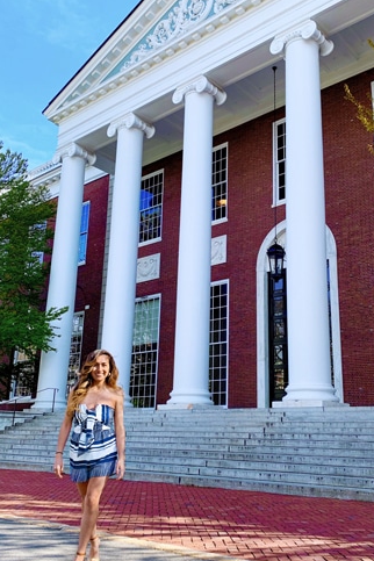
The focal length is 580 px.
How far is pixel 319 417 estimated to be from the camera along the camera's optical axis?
11.5 metres

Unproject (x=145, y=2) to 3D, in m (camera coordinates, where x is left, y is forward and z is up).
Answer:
(1.42, 19.97, 9.59)

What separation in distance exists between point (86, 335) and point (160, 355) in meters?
4.62

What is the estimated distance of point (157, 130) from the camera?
74.3ft

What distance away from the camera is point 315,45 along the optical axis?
1556 centimetres

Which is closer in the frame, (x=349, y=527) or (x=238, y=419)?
(x=349, y=527)

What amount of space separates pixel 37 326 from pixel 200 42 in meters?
10.5

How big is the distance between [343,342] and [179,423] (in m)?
5.79

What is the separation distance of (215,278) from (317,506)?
13.6 metres

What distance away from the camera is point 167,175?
938 inches

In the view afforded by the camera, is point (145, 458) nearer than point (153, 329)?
Yes

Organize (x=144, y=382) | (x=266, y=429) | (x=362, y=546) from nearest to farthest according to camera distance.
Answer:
(x=362, y=546) < (x=266, y=429) < (x=144, y=382)

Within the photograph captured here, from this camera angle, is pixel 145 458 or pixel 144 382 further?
pixel 144 382

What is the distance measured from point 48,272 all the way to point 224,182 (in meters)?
7.59

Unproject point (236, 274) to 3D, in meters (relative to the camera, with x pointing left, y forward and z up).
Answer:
(-1.72, 20.07, 0.20)

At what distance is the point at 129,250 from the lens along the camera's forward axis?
61.9ft

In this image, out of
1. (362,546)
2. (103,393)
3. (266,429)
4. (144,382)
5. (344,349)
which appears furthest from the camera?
(144,382)

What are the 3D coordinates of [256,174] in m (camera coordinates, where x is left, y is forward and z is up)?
(-2.45, 20.43, 3.75)

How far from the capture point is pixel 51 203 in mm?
22107

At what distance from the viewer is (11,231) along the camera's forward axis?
66.3 ft

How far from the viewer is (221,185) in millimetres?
21620

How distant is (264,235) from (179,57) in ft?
21.2

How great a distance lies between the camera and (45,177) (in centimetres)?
2898
